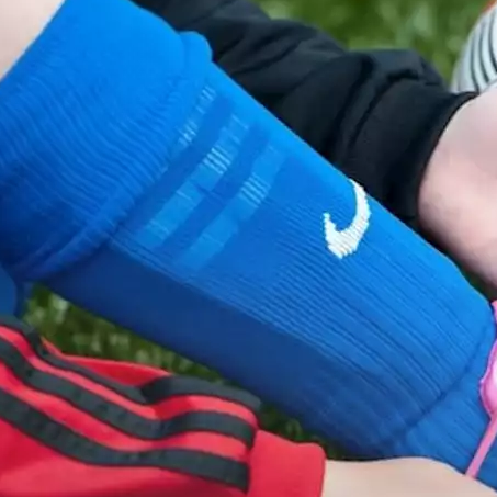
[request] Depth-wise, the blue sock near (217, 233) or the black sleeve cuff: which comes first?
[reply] The blue sock
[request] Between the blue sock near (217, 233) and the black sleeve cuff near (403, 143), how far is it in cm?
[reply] 19.6 cm
